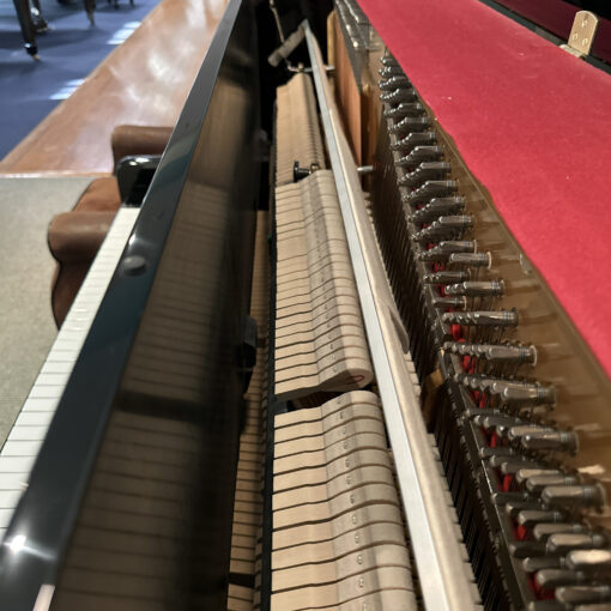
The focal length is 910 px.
Query: For the white piano key near (32, 419) and the spot at pixel (537, 343), whose distance to the camera is larger?
Result: the white piano key near (32, 419)
Query: For the spot at pixel (285, 272) and the spot at pixel (126, 357), whose distance to the camera is larger?
Result: the spot at pixel (285, 272)
Query: please estimate depth for the spot at pixel (94, 283)
Give it in m.
Result: 1.54m
Query: Please estimate how far the spot at pixel (94, 283) lies from the white piano key near (32, 419). Give it in m.
Result: 0.34m
Query: Please determine how far apart the spot at pixel (126, 357) and the spot at pixel (537, 343) are. Give it in m.
Result: 0.42m
